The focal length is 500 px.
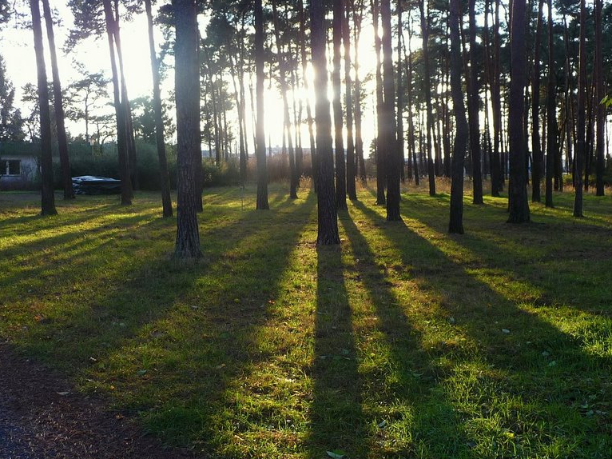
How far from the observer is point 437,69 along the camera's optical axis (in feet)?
111

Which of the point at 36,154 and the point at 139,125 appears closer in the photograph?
the point at 36,154

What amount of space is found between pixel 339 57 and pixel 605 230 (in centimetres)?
1060

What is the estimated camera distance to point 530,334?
4744 millimetres

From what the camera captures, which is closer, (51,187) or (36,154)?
(51,187)

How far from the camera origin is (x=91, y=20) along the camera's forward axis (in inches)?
848

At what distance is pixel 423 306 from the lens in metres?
5.95

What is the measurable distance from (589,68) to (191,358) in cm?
3220

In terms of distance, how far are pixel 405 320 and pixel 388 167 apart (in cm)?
933

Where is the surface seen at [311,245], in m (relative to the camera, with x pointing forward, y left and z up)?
(10.44, -0.13, -0.33)

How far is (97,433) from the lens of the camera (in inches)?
131

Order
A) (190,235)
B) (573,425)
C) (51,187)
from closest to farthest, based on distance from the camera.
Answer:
1. (573,425)
2. (190,235)
3. (51,187)

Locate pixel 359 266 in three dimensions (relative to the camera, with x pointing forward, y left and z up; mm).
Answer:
(8403, -914, -618)

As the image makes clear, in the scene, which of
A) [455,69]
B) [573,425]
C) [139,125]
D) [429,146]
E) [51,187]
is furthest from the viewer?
[139,125]

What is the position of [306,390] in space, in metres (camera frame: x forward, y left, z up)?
(3.87, -0.01, -1.22)

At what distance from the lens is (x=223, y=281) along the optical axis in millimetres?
7342

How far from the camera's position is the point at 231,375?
414 centimetres

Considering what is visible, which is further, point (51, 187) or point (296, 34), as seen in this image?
point (296, 34)

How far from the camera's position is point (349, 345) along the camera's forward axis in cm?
479

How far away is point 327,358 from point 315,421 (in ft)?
3.64

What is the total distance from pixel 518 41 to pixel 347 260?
7552mm

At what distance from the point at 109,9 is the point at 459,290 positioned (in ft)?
59.0

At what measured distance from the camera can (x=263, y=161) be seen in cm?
1876
